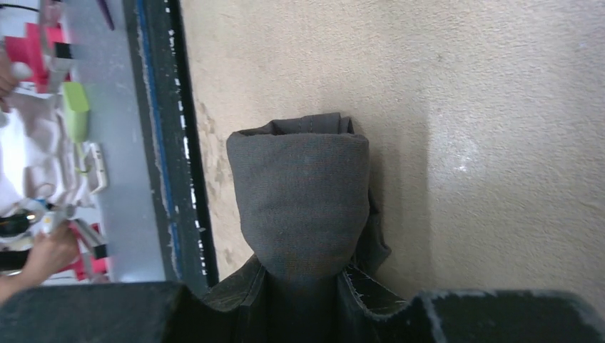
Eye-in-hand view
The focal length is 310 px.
Give the distance from the end effector fingertips to the rolled underwear at (300, 200). Answer in m. Approx. 0.052 m.
